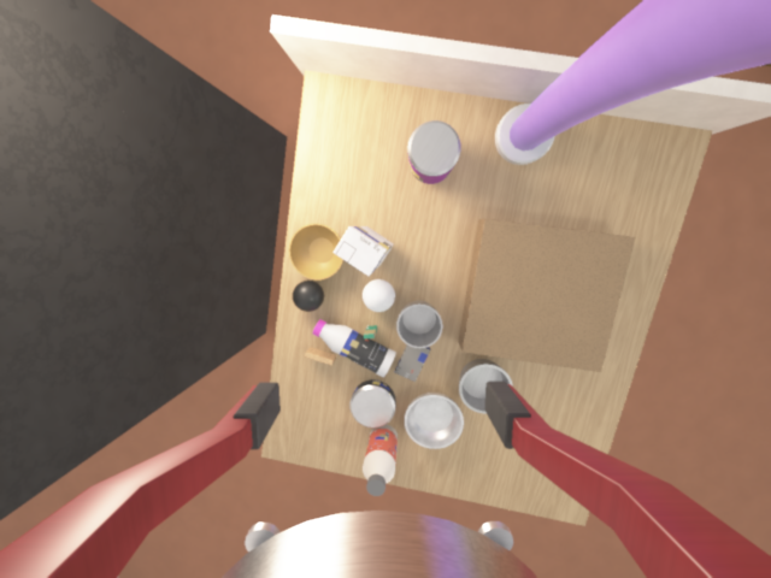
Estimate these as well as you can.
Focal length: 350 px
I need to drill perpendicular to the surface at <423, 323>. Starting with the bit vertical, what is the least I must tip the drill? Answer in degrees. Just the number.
0
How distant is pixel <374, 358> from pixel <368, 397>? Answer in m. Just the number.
0.086
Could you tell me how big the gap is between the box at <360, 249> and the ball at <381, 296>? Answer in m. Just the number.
0.025
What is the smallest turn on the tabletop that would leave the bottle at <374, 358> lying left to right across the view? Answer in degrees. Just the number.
27
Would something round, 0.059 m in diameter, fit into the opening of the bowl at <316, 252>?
Yes
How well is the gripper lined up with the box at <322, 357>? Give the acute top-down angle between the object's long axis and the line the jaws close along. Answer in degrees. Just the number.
17
